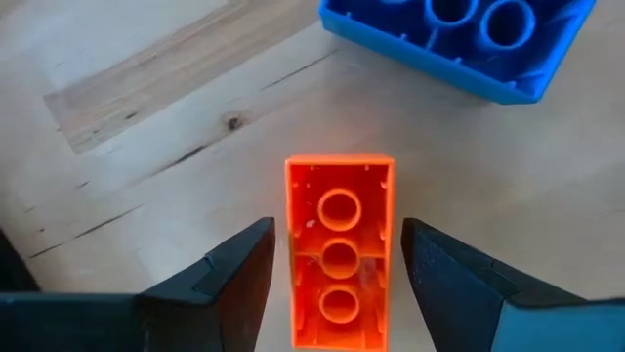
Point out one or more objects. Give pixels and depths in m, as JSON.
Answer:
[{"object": "blue block", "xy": [469, 44], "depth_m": 0.087}]

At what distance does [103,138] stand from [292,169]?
7.8 centimetres

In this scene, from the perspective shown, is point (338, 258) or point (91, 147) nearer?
point (338, 258)

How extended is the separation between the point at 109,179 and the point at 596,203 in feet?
0.573

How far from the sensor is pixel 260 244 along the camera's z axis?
0.084m

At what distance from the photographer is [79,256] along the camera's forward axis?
131 millimetres

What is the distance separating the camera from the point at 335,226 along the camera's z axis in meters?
0.095

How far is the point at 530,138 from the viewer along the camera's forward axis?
10.3 cm

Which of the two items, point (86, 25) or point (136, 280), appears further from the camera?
point (136, 280)

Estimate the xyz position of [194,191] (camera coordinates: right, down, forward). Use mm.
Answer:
(-46, 5, 120)

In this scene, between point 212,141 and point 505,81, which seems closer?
point 505,81

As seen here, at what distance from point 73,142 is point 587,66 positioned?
0.181m

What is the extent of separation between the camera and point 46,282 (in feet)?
0.436

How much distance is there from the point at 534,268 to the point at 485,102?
0.061 metres

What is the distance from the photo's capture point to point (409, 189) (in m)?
0.112

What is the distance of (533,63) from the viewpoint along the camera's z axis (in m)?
0.086

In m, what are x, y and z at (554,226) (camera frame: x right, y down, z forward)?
(0.081, 0.016, 0.106)

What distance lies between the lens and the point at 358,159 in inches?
3.69
